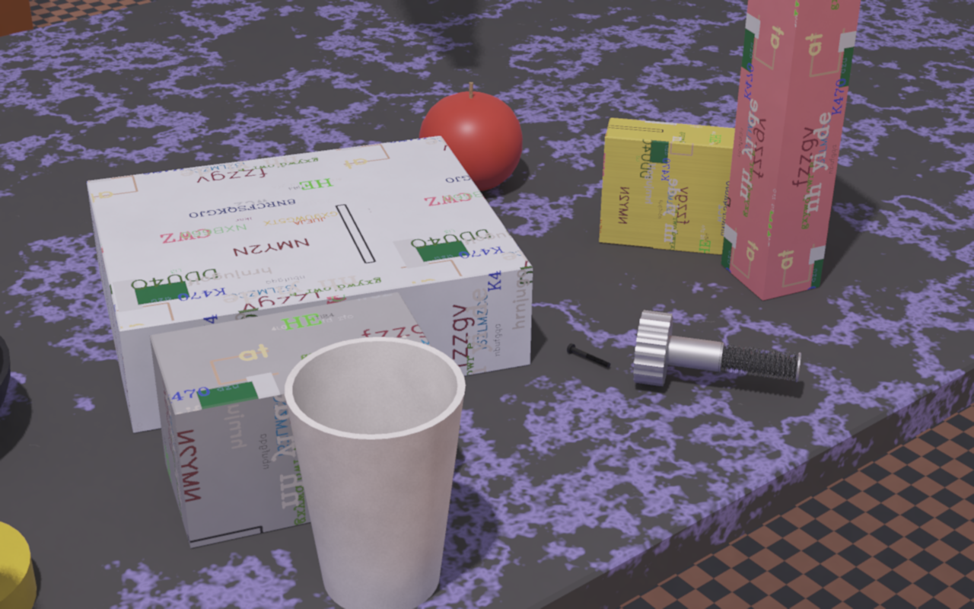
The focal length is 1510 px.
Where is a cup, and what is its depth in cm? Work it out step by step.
Pixel: (380, 476)
Endpoints: (300, 473), (453, 473)
Span in the image = 453 - 300 = 153 px
Actual span ≈ 6.2 cm
Depth = focal length · actual span / span in the image = 1510 · 6.2 / 153 = 61.2 cm
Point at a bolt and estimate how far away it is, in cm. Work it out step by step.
Pixel: (698, 354)
Endpoints: (636, 345), (799, 367)
Span in the image = √((799 - 636)² + (367 - 345)²) = 164 px
Actual span ≈ 8.4 cm
Depth = focal length · actual span / span in the image = 1510 · 8.4 / 164 = 77.3 cm
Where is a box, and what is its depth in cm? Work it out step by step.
Pixel: (666, 185)
Endpoints: (602, 179), (727, 191)
Span in the image = √((727 - 602)² + (191 - 179)²) = 126 px
Actual span ≈ 7.5 cm
Depth = focal length · actual span / span in the image = 1510 · 7.5 / 126 = 89.9 cm
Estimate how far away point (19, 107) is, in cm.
109.8
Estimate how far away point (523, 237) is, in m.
0.939
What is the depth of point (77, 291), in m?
0.878
